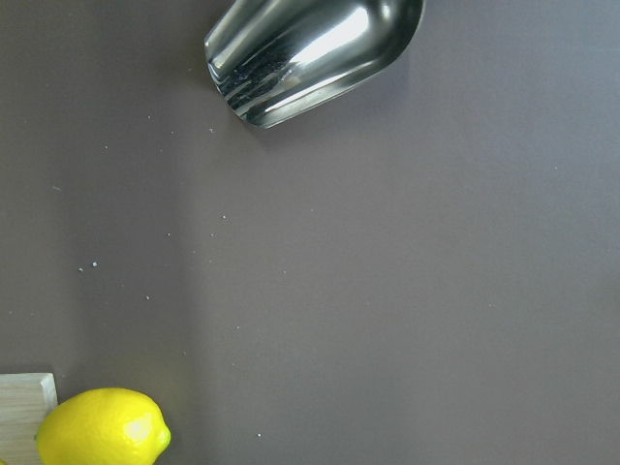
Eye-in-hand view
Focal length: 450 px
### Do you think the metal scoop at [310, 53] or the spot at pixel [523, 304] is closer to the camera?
the metal scoop at [310, 53]

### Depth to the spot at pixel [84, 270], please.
roughly 0.335 m

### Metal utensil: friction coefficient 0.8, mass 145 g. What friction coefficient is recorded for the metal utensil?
The recorded friction coefficient of the metal utensil is 0.8.

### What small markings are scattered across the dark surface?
Small pale specks.

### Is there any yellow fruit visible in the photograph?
Yes, there is.

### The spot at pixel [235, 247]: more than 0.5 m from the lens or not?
no

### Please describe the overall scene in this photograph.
A shiny metal scoop lies at the top of a dark, greyish-brown surface. A yellow lemon rests near the bottom left corner, beside the edge of a light wooden object. The rest of the surface is mostly empty apart from a few tiny specks.

